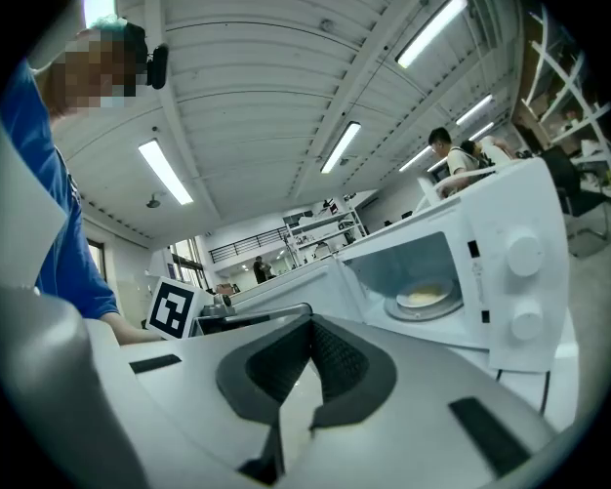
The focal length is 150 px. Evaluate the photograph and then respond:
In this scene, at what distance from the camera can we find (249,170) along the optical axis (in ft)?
7.76

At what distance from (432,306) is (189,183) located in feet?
9.65

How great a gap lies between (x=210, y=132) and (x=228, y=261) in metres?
3.92

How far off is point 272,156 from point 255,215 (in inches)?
63.91

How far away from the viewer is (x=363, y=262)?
43.8cm

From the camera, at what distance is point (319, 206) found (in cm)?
426.3

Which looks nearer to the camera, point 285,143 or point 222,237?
point 285,143

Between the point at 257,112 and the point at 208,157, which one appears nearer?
the point at 257,112

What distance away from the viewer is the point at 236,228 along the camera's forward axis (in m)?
4.58

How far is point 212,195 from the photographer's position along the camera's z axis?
2.53m

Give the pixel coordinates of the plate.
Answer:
[424,299]

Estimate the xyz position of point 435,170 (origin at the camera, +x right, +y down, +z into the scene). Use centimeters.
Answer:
(441.4, -253.1, 370.4)

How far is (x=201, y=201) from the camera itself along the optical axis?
248.7 cm

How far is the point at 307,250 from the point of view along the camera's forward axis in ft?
11.37

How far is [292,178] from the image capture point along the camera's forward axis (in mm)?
3167

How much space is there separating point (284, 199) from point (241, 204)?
1128 millimetres

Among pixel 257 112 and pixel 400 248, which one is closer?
pixel 400 248

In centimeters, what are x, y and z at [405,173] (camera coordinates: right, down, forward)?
(340.2, -243.9, 417.0)
